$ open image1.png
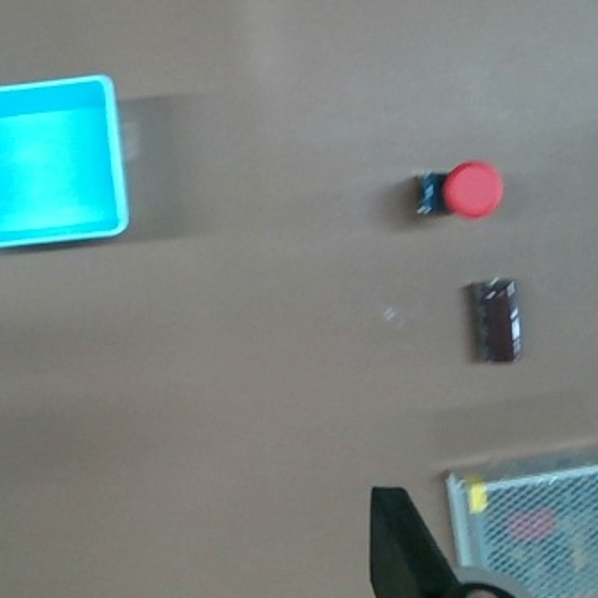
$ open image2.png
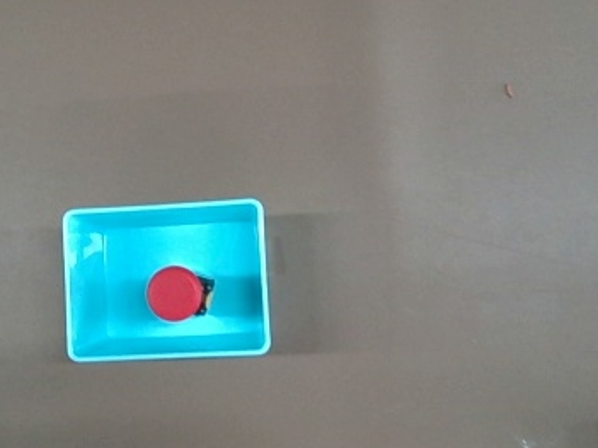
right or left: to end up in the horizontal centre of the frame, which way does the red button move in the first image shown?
left
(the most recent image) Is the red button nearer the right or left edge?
left
